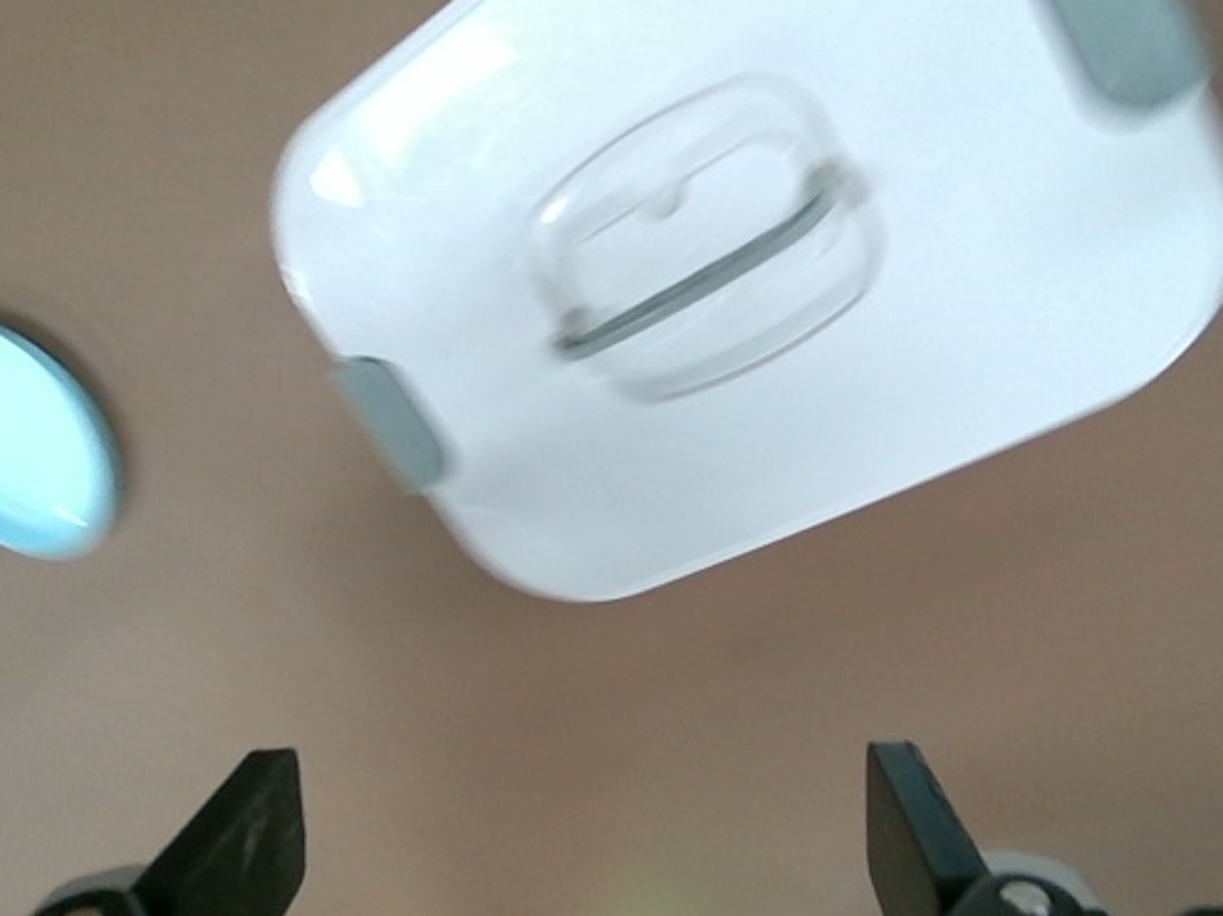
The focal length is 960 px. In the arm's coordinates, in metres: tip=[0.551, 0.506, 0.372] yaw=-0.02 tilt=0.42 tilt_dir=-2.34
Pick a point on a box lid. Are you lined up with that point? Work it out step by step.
Box lid: at (768, 189)
Going straight down, the gripper lands at: (783, 347)
Gap right in the picture ≈ -0.008 m
Gap up in the picture ≈ 0.058 m
Picture right, in the arm's axes = (cos(yaw), sin(yaw)) = (cos(-0.02), sin(-0.02)) = (1.000, -0.020)
Picture up, in the arm's axes = (-sin(yaw), cos(yaw)) = (0.020, 1.000)
Move = gap right × picture right + gap up × picture up = -0.008 × (1.000, -0.020) + 0.058 × (0.020, 1.000) = (-0.007, 0.058) m
Target = tip + move = (0.551, 0.506) + (-0.007, 0.058) = (0.544, 0.564) m
Distance to move = √((-0.007)² + 0.058²) = 0.058 m
Lined up (within 0.02 m)? 0.058 ≥ 0.02, so no
